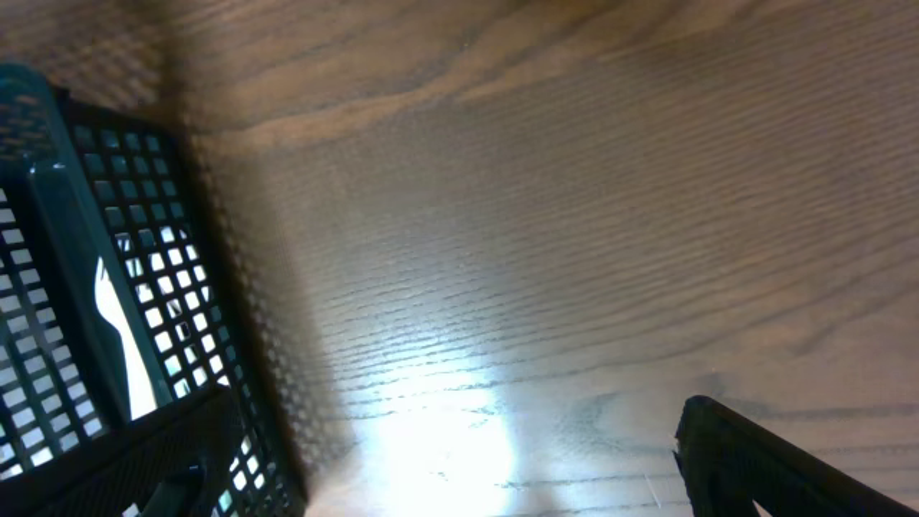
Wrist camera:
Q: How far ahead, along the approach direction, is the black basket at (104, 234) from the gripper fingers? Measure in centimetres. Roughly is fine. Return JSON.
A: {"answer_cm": 11}
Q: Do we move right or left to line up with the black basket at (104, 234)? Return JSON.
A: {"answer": "left"}
